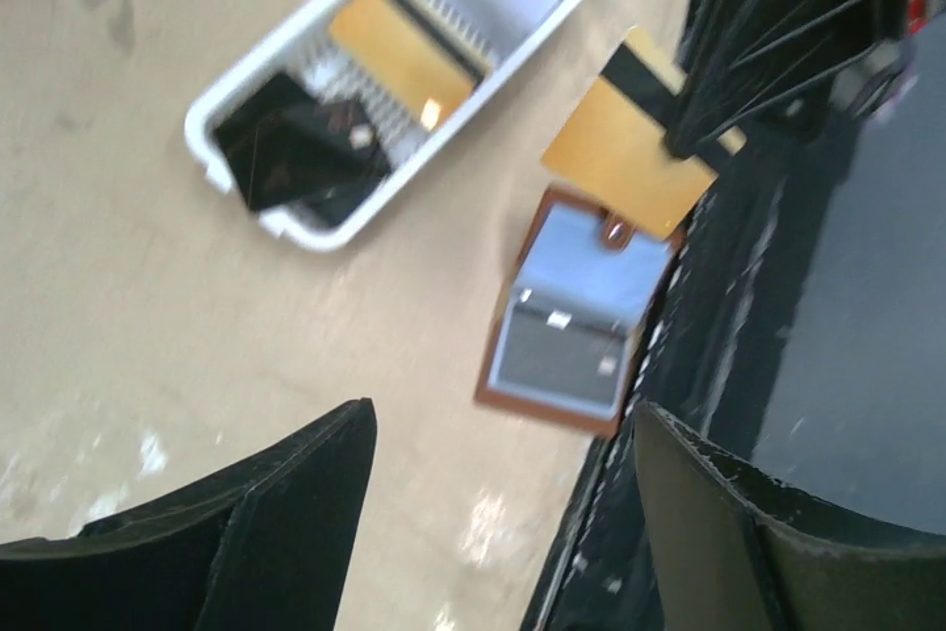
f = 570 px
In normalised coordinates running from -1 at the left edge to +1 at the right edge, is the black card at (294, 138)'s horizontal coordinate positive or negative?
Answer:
negative
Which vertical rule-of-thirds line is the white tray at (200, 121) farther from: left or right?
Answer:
right
